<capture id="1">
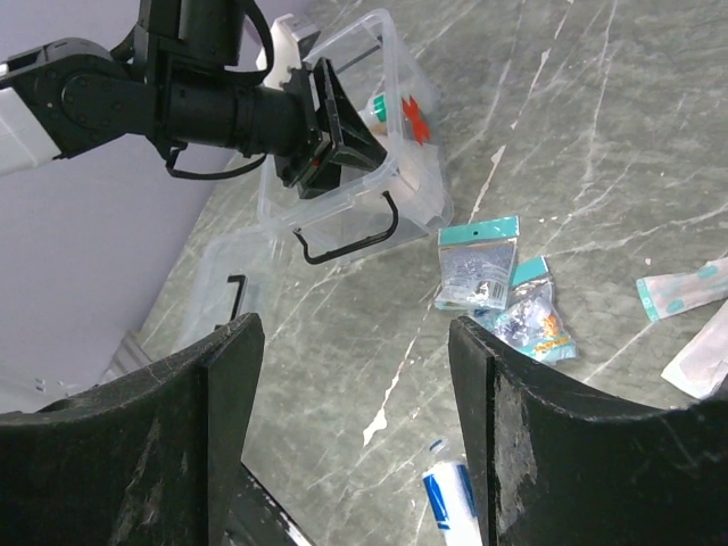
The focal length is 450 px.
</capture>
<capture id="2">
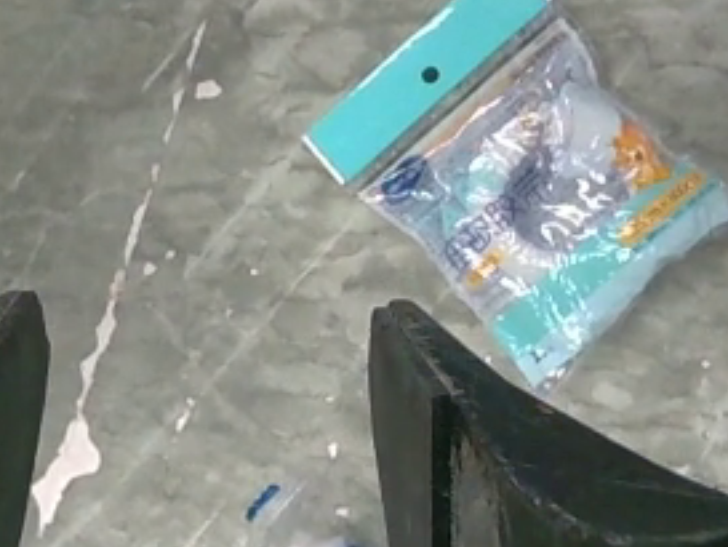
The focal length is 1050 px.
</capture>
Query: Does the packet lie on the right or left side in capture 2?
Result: right
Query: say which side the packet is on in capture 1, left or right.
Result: right
